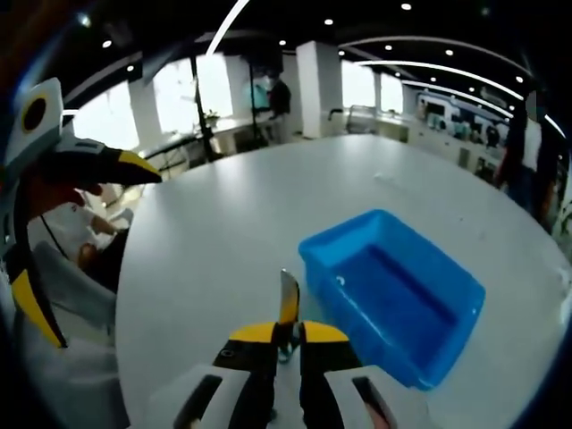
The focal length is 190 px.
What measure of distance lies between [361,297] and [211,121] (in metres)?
3.051

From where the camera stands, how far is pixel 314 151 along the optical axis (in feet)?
2.028

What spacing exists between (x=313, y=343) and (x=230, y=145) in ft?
9.300

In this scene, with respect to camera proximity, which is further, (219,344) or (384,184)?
(384,184)

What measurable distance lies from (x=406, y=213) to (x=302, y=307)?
10.06 inches

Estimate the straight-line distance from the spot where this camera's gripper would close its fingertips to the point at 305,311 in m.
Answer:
0.056

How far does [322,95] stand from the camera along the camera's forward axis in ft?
8.977

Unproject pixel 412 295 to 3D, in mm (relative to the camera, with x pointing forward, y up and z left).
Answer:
(170, -75, -139)

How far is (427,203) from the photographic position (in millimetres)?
320

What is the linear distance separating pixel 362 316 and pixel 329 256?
89 millimetres

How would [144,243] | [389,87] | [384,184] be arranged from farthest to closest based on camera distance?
[389,87] → [384,184] → [144,243]

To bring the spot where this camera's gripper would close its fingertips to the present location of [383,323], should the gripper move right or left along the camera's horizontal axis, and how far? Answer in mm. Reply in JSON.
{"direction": "right", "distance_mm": 90}

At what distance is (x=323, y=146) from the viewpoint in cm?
68.2

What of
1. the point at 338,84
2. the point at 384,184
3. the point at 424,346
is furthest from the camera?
the point at 338,84

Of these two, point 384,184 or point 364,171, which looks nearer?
point 384,184

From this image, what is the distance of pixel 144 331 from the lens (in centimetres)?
14.9

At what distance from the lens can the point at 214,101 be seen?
9.641 feet

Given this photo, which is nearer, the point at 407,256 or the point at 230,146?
the point at 407,256

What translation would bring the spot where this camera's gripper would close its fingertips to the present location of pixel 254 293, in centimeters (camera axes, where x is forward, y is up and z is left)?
(7.2, -1.0, 4.2)

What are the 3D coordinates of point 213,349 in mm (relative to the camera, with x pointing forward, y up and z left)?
(144, -115, 72)

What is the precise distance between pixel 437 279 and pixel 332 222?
0.177 m

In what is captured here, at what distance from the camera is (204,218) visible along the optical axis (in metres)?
0.325

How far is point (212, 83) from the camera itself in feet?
8.838

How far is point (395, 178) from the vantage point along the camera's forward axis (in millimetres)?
417

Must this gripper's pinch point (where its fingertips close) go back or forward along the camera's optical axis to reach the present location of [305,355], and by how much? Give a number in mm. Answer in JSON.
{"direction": "back", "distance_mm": 60}

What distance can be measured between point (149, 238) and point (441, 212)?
0.576 meters

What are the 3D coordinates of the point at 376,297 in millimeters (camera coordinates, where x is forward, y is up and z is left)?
(178, -73, -95)
